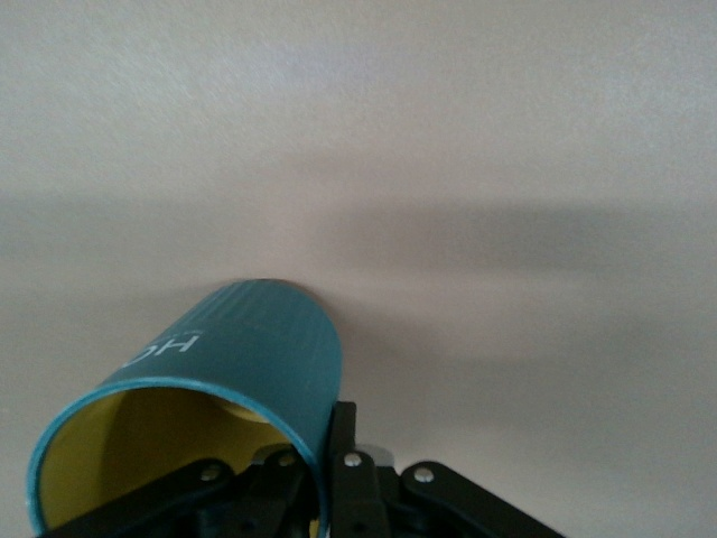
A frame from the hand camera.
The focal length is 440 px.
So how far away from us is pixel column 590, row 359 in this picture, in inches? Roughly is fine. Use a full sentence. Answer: The estimated depth of pixel column 590, row 359 from the camera is 8 in.
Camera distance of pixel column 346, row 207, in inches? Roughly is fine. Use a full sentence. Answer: Relative to the camera, pixel column 346, row 207 sits at a depth of 8 in.
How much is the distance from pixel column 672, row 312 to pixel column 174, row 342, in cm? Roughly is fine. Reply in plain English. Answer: Straight-line distance, pixel column 672, row 312 to pixel column 174, row 342: 22 cm.
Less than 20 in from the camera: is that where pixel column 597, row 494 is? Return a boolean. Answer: True
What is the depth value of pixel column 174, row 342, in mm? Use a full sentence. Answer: The distance between the lens and pixel column 174, row 342 is 133 mm.
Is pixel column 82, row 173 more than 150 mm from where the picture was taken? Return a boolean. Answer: True
